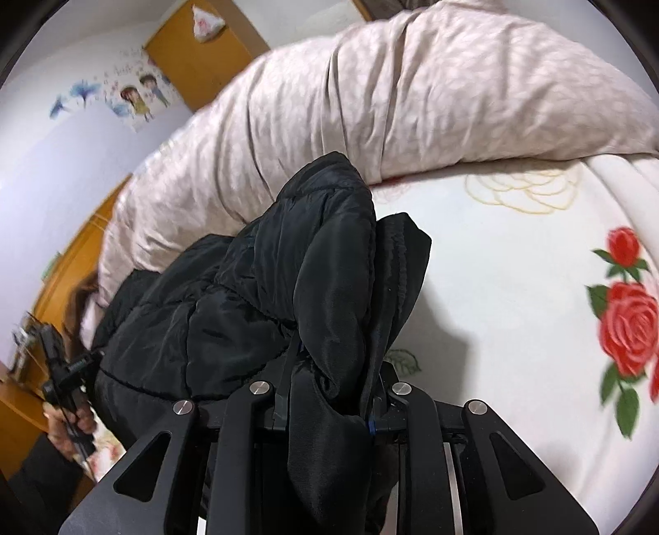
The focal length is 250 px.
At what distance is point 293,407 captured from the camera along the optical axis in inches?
3.10

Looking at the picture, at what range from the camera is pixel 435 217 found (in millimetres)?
304

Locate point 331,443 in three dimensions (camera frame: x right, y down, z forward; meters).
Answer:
(0.001, 0.054, 0.069)

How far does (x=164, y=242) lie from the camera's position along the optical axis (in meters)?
0.523

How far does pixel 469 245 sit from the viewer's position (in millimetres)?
253

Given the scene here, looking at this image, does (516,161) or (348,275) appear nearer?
(348,275)

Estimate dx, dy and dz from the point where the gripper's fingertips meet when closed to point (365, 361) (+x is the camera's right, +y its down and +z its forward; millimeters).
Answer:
(12, -6, -42)

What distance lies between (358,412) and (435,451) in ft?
0.111

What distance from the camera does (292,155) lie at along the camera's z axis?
15.70 inches

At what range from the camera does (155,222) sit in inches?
19.78

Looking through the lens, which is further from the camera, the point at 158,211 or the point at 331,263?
the point at 158,211

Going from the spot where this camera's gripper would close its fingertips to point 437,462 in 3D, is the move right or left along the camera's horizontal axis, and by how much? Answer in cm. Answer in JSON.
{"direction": "right", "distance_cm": 2.6}

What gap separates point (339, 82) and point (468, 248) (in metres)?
0.312

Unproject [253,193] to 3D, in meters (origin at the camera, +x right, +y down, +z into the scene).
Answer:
(-0.147, -0.164, 0.468)

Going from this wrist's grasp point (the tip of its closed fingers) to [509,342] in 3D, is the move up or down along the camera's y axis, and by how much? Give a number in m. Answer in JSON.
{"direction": "down", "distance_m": 0.021}

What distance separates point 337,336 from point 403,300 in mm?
29

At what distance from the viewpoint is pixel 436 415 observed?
6.4 cm

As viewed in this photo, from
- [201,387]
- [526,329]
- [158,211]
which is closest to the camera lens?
[201,387]

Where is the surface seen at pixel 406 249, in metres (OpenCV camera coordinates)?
(0.034, -0.011, 0.106)

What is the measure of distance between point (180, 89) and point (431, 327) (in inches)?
107.12

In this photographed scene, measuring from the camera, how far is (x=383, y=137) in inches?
13.17

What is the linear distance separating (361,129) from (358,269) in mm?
326

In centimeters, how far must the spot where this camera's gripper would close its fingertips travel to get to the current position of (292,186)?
10.0

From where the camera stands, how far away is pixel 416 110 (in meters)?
0.289

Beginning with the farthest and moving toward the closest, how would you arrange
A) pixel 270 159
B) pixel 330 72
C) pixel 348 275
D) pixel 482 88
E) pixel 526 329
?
1. pixel 270 159
2. pixel 330 72
3. pixel 482 88
4. pixel 526 329
5. pixel 348 275

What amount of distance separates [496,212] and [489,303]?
0.125 m

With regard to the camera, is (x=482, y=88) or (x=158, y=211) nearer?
(x=482, y=88)
